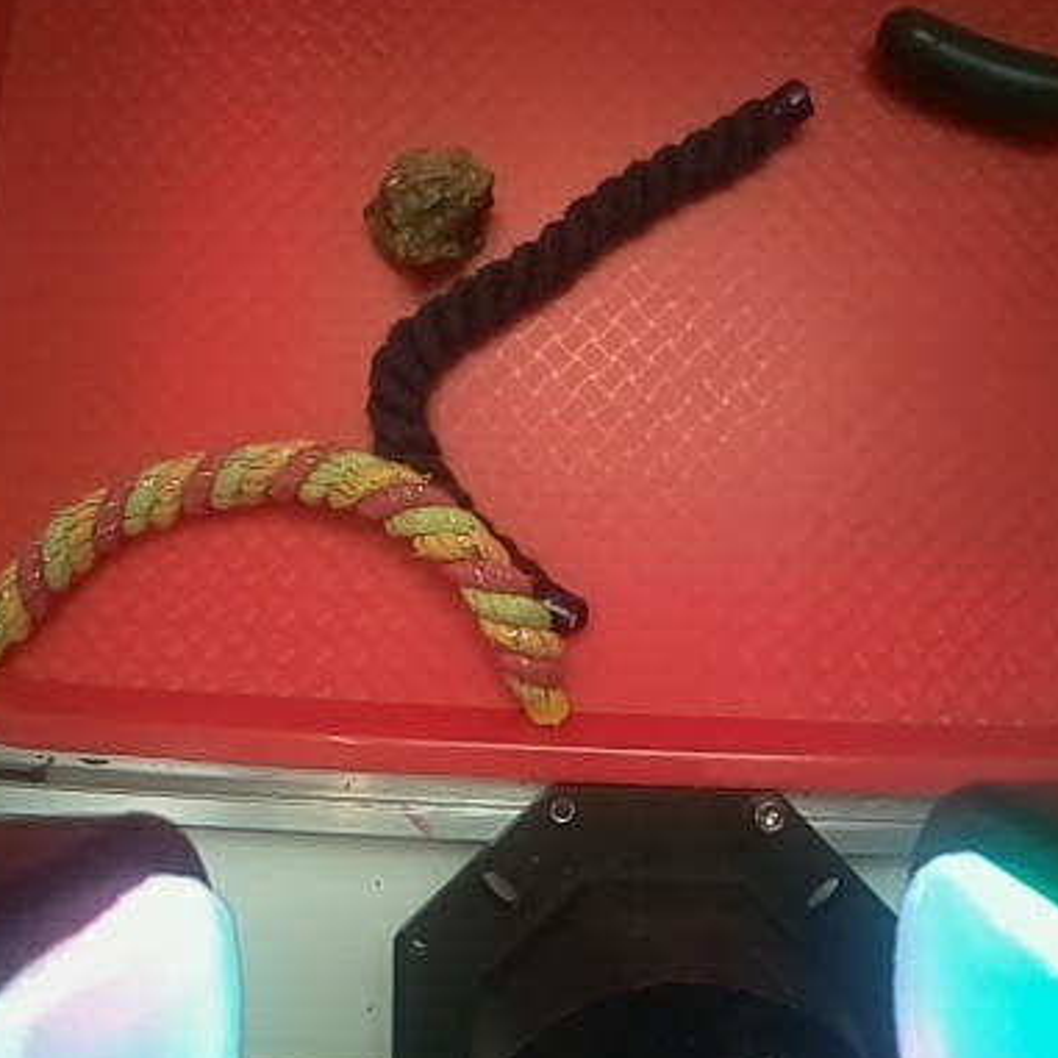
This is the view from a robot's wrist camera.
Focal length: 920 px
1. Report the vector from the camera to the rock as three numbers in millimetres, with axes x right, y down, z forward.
(-32, -94, 262)
